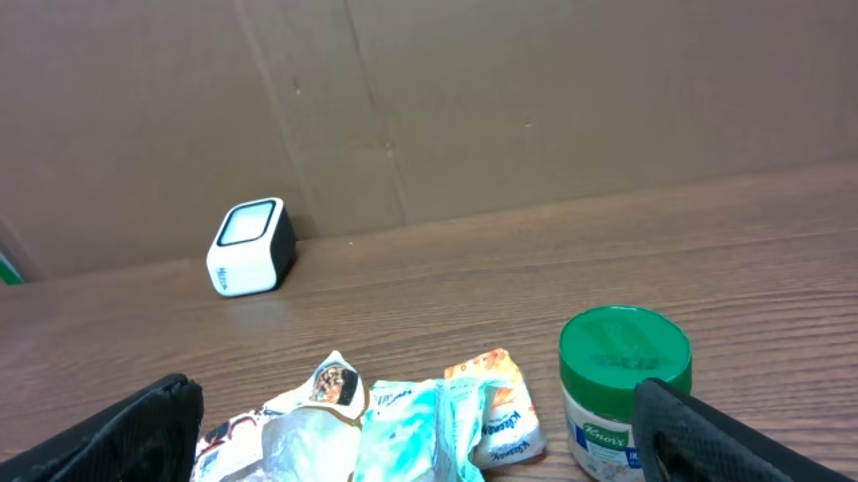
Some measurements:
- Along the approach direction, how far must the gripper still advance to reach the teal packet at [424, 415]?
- 10.0 centimeters.
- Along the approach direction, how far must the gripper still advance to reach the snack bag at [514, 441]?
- 11.8 centimeters.
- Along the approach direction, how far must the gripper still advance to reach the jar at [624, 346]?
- 11.3 centimeters.
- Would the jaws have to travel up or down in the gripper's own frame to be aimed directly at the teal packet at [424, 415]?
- Move the gripper down.
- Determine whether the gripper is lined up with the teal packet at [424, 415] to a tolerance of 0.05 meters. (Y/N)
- N
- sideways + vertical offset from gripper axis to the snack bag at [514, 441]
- Move 5.3 centimeters right and 15.1 centimeters down.
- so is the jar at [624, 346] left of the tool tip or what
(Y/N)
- N
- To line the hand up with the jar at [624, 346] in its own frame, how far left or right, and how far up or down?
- It's 10.4 centimeters right and 7.5 centimeters down in the gripper's frame.
